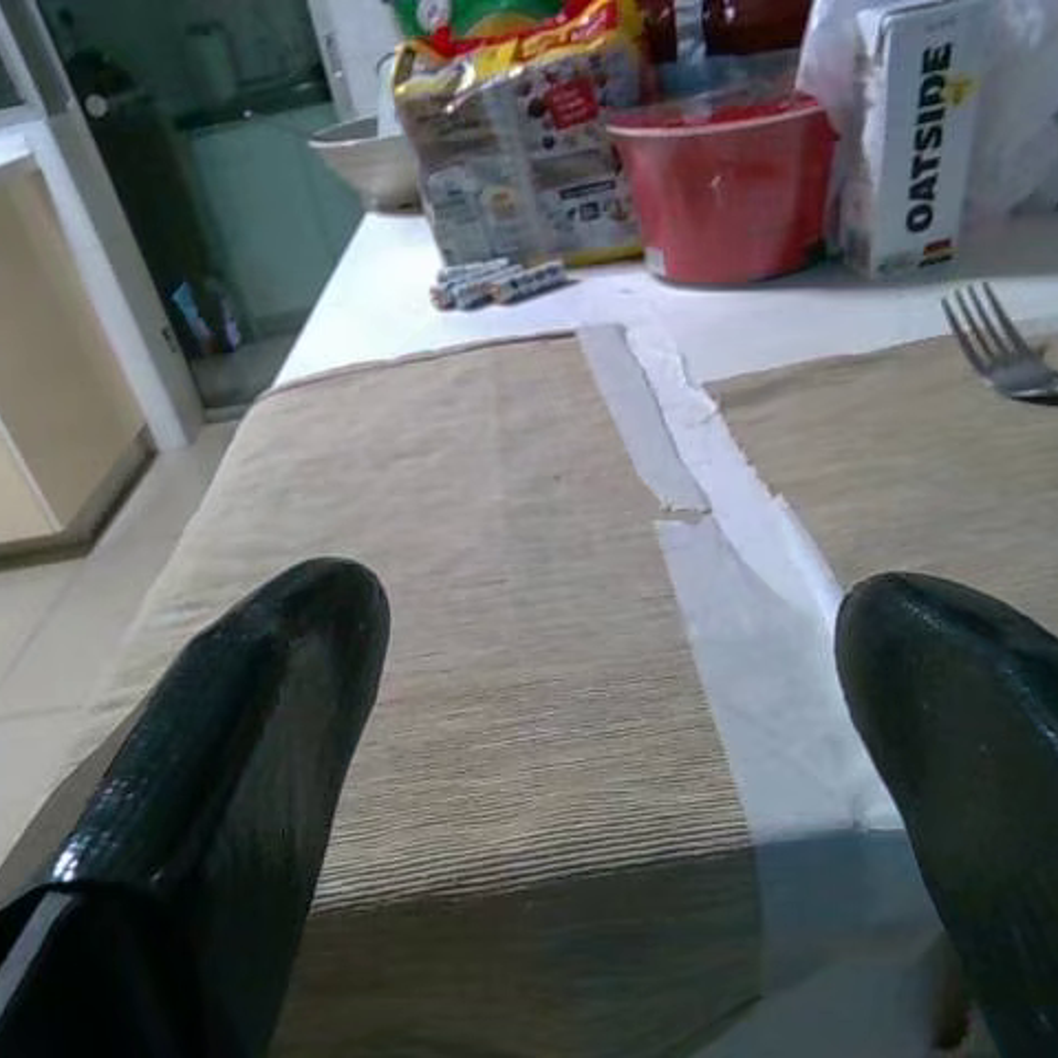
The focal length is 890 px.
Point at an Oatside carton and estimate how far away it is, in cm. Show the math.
Location: (920, 49)
Edge pixels: (856, 131), (972, 142)
Span in pixels = sqrt((972 - 856)^2 + (142 - 131)^2) = 117 px
Real span: about 5.4 cm
Distance from the camera = focal length * real span / span in pixels = 890 * 5.4 / 117 = 41.1 cm
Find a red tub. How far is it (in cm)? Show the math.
Location: (728, 170)
Edge pixels: (636, 205), (829, 170)
Span in pixels = sqrt((829 - 636)^2 + (205 - 170)^2) = 196 px
Real span: about 9.9 cm
Distance from the camera = focal length * real span / span in pixels = 890 * 9.9 / 196 = 45.0 cm
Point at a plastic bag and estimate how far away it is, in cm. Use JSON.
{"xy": [1048, 42], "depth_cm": 39.0}
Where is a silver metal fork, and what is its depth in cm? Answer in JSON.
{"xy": [1003, 358], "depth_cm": 34.3}
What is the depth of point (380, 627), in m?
0.112
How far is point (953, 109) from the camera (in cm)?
40.1
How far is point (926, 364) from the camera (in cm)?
35.5
